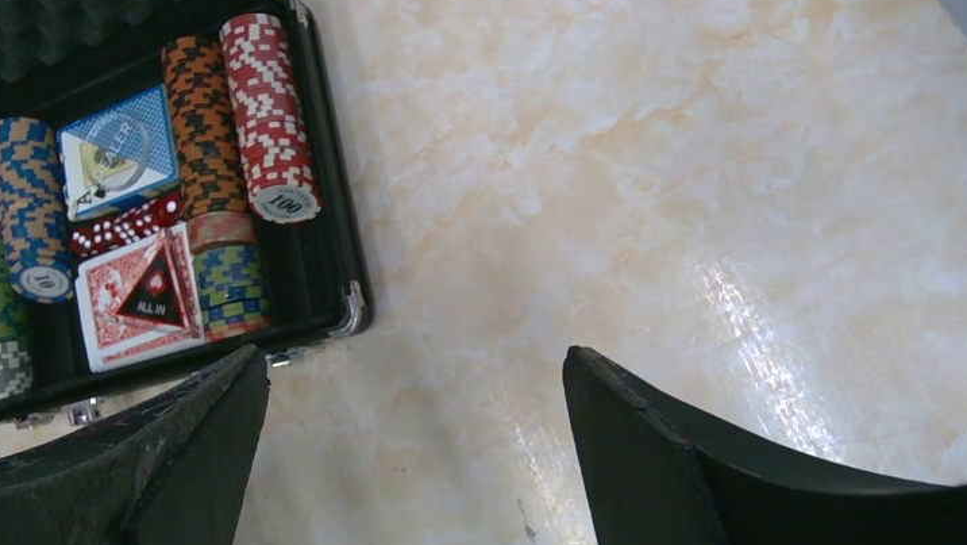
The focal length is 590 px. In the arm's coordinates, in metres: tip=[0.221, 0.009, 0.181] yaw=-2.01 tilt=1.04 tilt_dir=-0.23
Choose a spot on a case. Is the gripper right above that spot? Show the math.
Case: pixel (10, 31)
Where the gripper would land: (531, 356)
Error right in the picture ≈ -0.303 m
Error up in the picture ≈ 0.197 m
Picture right, in the arm's axes = (cos(yaw), sin(yaw)) = (cos(-2.01), sin(-2.01)) = (-0.425, -0.905)
Picture up, in the arm's axes = (-sin(yaw), cos(yaw)) = (0.905, -0.425)
Move = error right × picture right + error up × picture up = -0.303 × (-0.425, -0.905) + 0.197 × (0.905, -0.425) = (0.307, 0.190) m
Goal = tip + move = (0.221, 0.009) + (0.307, 0.190) = (0.528, 0.199) m
Length of the move = √(0.307² + 0.190²) = 0.361 m
Lined up (within 0.02 m)? 0.361 ≥ 0.02, so no
